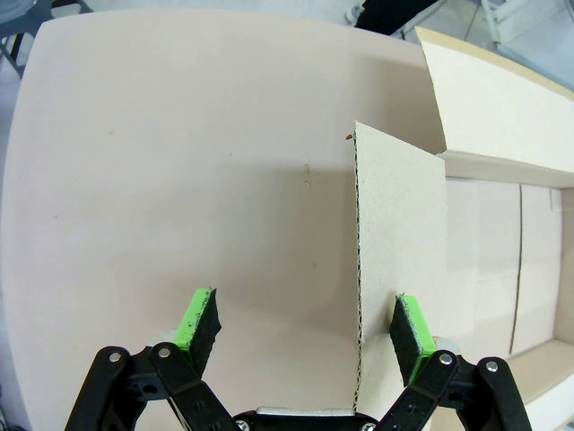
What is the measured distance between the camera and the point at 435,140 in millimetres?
337

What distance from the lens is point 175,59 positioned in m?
0.28

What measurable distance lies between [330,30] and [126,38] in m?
0.22

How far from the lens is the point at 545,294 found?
0.37m

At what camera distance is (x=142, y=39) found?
279mm

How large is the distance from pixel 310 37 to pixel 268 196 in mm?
179

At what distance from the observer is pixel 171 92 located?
0.935 ft

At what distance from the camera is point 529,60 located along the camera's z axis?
4.592ft

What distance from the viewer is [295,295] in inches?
11.93

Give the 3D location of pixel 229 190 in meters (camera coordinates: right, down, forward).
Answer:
(-0.053, -0.027, 0.293)

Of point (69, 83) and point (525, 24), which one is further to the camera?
point (525, 24)

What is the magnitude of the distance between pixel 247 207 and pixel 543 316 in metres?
0.46

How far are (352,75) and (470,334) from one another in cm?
33.3

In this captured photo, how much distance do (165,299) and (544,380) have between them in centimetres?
44.8

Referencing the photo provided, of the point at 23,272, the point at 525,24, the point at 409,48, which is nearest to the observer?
the point at 23,272

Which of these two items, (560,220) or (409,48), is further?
(560,220)

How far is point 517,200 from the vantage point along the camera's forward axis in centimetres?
36.0

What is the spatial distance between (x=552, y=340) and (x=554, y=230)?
0.18 m

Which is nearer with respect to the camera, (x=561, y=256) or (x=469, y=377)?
(x=469, y=377)

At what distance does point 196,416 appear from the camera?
0.07 meters

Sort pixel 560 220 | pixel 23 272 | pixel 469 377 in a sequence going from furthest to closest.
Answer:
pixel 560 220 → pixel 23 272 → pixel 469 377

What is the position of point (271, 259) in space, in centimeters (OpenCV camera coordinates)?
(-1.5, 3.7, 29.9)

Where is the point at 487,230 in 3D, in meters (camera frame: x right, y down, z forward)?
(0.245, 0.012, 0.348)
